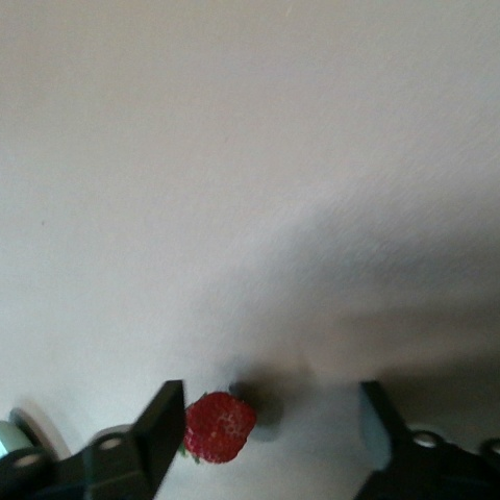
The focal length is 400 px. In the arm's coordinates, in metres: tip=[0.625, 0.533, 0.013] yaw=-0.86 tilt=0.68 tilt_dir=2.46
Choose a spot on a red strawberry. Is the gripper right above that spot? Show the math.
Red strawberry: at (220, 421)
Spot straight below the gripper: (297, 383)
Offset right in the image ~ -0.020 m
Offset up in the image ~ -0.011 m
Image right, in the arm's axes = (cos(yaw), sin(yaw)) = (cos(-0.86), sin(-0.86)) = (0.652, -0.758)
Image up, in the arm's axes = (-sin(yaw), cos(yaw)) = (0.758, 0.652)
Move = offset right * image right + offset up * image up = -0.020 * (0.652, -0.758) + (-0.011) * (0.758, 0.652) = (-0.021, 0.008) m
Target = tip + move = (0.625, 0.533) + (-0.021, 0.008) = (0.604, 0.541) m
Length of the move = sqrt((-0.021)**2 + 0.008**2) = 0.022 m
Lined up (within 0.02 m)? 0.022 >= 0.02, so no
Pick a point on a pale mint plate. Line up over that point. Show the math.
Pale mint plate: at (0, 438)
Spot straight below the gripper: (297, 383)
Offset right in the image ~ -0.340 m
Offset up in the image ~ -0.164 m
Image right, in the arm's axes = (cos(yaw), sin(yaw)) = (cos(-0.86), sin(-0.86)) = (0.652, -0.758)
Image up, in the arm's axes = (-sin(yaw), cos(yaw)) = (0.758, 0.652)
Move = offset right * image right + offset up * image up = -0.340 * (0.652, -0.758) + (-0.164) * (0.758, 0.652) = (-0.346, 0.151) m
Target = tip + move = (0.625, 0.533) + (-0.346, 0.151) = (0.279, 0.684) m
Length of the move = sqrt((-0.346)**2 + 0.151**2) = 0.378 m
Already lined up (within 0.02 m)? 0.378 >= 0.02, so no
